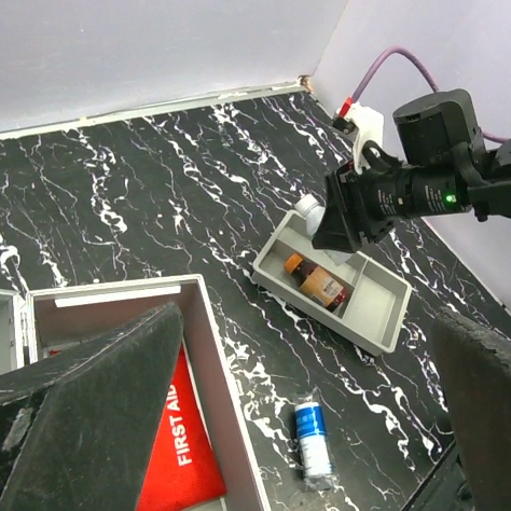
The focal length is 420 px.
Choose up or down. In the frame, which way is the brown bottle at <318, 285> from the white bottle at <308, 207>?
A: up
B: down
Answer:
B: down
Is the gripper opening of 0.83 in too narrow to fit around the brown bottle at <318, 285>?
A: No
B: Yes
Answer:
B: Yes
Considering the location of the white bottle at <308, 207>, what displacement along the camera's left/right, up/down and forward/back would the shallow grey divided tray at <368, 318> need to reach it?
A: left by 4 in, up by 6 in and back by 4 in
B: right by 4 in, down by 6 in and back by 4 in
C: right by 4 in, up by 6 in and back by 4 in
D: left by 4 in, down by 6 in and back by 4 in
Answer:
A: left by 4 in, up by 6 in and back by 4 in
